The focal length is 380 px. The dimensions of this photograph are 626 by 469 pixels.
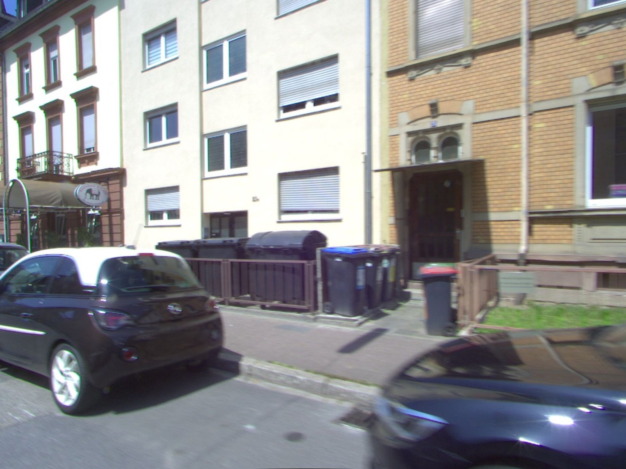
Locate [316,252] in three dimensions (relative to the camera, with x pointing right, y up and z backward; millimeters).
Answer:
(68, -326, -7114)

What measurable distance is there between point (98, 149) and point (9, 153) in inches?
325

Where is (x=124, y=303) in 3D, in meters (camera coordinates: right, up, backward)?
(-1.78, -0.63, -3.56)

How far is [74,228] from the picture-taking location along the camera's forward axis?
53.8 ft

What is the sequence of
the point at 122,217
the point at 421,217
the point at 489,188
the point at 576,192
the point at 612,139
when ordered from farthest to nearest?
the point at 122,217 → the point at 612,139 → the point at 421,217 → the point at 489,188 → the point at 576,192

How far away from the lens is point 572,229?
7113 mm

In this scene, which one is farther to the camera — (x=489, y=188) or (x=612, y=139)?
(x=612, y=139)

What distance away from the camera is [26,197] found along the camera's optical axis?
571 inches

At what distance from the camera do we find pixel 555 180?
7.24 metres

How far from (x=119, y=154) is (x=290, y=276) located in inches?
440

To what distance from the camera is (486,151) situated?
797cm

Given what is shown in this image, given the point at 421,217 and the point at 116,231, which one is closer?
the point at 421,217

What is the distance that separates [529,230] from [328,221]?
4485mm

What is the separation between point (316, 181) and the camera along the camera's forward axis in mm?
10231

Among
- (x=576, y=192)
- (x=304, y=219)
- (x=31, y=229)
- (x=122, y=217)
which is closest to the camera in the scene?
(x=576, y=192)

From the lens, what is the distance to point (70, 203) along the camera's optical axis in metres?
14.2

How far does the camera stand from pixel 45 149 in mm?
17721

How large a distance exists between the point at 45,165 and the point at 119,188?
6.09m

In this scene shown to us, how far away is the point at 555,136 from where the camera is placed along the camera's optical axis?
23.9 ft

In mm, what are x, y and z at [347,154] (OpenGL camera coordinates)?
(841, 1905, -9611)

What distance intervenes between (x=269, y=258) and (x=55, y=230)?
1550 cm

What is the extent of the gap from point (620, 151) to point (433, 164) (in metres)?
7.13
